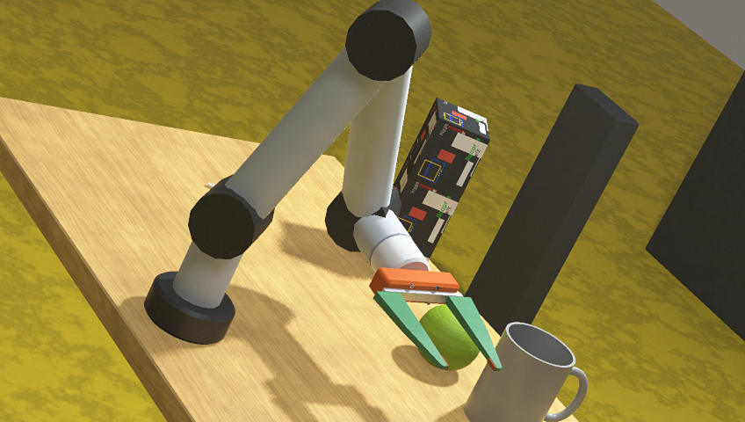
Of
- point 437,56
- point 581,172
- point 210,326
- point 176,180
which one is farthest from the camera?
point 437,56

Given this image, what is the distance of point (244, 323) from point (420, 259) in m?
0.201

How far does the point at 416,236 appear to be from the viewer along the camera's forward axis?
88.44 inches

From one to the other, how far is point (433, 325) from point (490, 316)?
57.50 inches

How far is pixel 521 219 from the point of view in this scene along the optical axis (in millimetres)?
3467

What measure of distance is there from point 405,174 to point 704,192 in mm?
2701

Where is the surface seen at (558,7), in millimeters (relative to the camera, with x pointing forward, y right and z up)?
(7066, 713, 780)

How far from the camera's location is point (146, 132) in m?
2.322

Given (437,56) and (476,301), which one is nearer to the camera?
(476,301)

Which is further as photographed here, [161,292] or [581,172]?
[581,172]

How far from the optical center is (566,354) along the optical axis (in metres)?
2.009

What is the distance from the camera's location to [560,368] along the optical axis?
1.958 metres

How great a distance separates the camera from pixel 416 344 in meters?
1.852

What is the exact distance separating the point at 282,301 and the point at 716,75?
212.79 inches

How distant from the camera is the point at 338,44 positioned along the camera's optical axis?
5.395 meters

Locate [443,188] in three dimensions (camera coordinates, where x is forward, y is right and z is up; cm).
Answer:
(222.3, 8.5, 2.7)

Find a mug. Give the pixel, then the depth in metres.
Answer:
(525,379), 1.957 metres

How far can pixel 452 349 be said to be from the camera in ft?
6.702
